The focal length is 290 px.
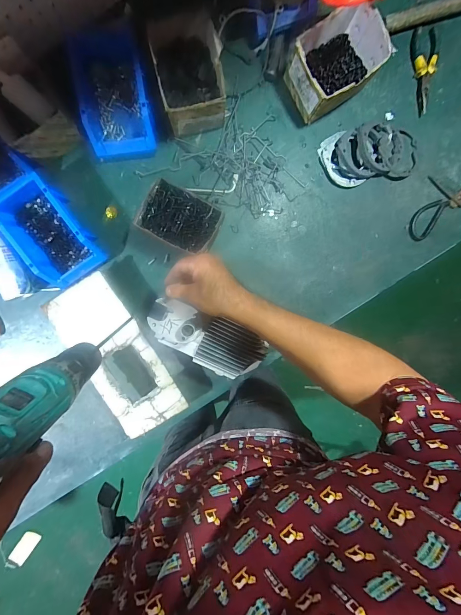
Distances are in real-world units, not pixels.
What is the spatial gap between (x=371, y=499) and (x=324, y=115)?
663 millimetres

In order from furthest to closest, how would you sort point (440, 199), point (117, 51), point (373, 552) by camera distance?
point (440, 199) > point (117, 51) > point (373, 552)

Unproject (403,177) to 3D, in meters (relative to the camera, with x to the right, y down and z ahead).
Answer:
(0.366, -0.276, 0.618)

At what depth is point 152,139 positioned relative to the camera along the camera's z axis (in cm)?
55.0

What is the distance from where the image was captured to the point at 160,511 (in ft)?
1.00

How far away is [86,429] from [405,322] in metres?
1.50

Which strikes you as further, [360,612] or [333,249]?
[333,249]

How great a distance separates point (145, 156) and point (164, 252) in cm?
19.2

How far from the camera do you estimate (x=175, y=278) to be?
44.2 cm

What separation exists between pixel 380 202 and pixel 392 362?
42.6 cm

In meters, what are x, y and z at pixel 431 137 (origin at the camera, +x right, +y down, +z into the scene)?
(0.416, -0.352, 0.605)

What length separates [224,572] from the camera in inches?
7.83

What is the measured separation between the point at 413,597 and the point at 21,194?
0.73 meters

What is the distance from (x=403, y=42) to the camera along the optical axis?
0.58 m

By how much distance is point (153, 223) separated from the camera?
1.763ft

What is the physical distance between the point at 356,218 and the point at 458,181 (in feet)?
0.75

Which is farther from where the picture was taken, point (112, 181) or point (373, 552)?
point (112, 181)

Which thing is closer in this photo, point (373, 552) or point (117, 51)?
point (373, 552)

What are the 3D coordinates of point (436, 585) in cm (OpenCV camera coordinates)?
(10.9, 14.7, 15.4)

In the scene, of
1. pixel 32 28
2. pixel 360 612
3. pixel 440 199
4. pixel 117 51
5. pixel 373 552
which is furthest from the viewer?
pixel 440 199

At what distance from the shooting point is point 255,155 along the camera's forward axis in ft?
1.95

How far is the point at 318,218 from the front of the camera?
628 mm

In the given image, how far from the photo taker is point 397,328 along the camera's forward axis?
1521mm
